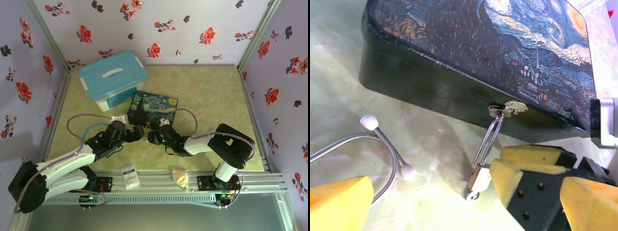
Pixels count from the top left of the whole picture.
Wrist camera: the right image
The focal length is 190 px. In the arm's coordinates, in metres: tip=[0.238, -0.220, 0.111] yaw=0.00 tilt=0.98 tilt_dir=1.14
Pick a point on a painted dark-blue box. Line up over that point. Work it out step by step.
Painted dark-blue box: pixel (468, 38)
Spot straight below the gripper: (412, 177)
Offset right in the picture ~ 0.006 m
Offset up in the picture ~ 0.094 m
Picture right, in the arm's axes = (cos(yaw), sin(yaw)) = (cos(0.00), sin(0.00)) = (1.000, 0.000)
Picture up, in the arm's axes = (-sin(yaw), cos(yaw)) = (0.000, 1.000)
Move = offset right * picture right + offset up * picture up = 0.006 * (1.000, 0.000) + 0.094 * (0.000, 1.000) = (0.006, 0.094) m
Goal = tip + move = (0.238, -0.220) + (0.006, 0.094) = (0.244, -0.126) m
Distance to move = sqrt(0.006**2 + 0.094**2) = 0.094 m
Already lined up (within 0.02 m)? 0.094 >= 0.02, so no
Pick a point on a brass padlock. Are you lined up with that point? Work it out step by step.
Brass padlock: pixel (479, 180)
Spot straight below the gripper: (412, 177)
Offset right in the picture ~ 0.066 m
Offset up in the picture ~ -0.001 m
Picture right, in the arm's axes = (cos(yaw), sin(yaw)) = (cos(0.00), sin(0.00)) = (1.000, 0.000)
Picture up, in the arm's axes = (-sin(yaw), cos(yaw)) = (0.000, 1.000)
Move = offset right * picture right + offset up * picture up = 0.066 * (1.000, 0.000) + (-0.001) * (0.000, 1.000) = (0.066, -0.001) m
Goal = tip + move = (0.238, -0.220) + (0.066, -0.001) = (0.304, -0.221) m
Distance to move = sqrt(0.066**2 + (-0.001)**2) = 0.066 m
Lined up (within 0.02 m)? 0.066 >= 0.02, so no
